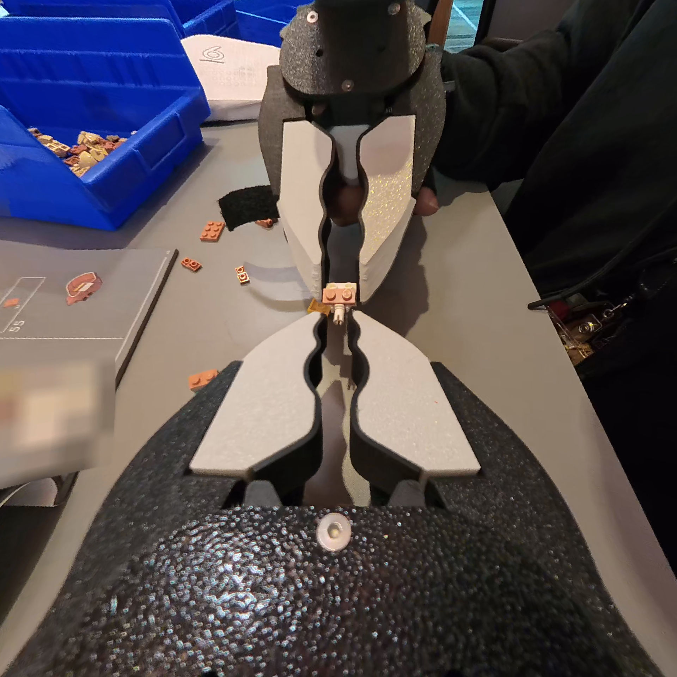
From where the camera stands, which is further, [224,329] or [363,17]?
[224,329]

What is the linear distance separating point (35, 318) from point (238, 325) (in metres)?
0.156

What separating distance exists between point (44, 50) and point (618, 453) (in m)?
0.658

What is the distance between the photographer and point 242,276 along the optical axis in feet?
0.757

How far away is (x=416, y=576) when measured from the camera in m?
0.044

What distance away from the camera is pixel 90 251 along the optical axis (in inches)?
9.96

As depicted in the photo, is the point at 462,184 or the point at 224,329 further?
the point at 462,184

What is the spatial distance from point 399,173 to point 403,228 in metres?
0.026

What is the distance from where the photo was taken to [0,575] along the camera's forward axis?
13.5 centimetres

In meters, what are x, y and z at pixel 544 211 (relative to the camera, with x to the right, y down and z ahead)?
(0.182, -0.112, 0.250)

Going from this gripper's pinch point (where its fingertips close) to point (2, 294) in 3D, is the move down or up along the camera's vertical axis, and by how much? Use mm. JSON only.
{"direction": "up", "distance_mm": 24}

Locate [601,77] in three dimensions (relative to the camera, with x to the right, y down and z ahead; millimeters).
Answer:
(189, -188, 205)

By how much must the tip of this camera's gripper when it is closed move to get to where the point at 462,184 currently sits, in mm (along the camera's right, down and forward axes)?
(132, -152, 158)

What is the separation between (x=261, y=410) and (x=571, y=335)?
243 mm

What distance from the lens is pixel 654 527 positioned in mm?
155

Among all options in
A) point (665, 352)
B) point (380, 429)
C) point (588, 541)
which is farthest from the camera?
point (665, 352)

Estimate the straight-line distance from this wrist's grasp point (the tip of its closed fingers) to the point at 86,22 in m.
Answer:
0.435

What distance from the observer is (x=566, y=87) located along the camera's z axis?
0.844 feet

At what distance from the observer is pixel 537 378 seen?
18.0 cm

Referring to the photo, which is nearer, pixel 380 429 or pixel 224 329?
pixel 380 429

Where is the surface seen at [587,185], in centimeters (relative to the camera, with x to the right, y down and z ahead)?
(18.6, -11.4, 21.2)

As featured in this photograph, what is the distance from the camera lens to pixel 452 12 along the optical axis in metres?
2.910

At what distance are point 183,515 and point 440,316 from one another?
192 millimetres

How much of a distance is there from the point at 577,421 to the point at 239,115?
1.616ft

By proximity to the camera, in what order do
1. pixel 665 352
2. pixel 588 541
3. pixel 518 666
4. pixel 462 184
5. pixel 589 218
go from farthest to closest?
pixel 462 184 > pixel 589 218 > pixel 665 352 > pixel 588 541 > pixel 518 666

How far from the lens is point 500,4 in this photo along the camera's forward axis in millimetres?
606

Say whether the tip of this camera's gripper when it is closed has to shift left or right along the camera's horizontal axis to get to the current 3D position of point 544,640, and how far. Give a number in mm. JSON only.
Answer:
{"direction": "right", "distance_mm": 28}
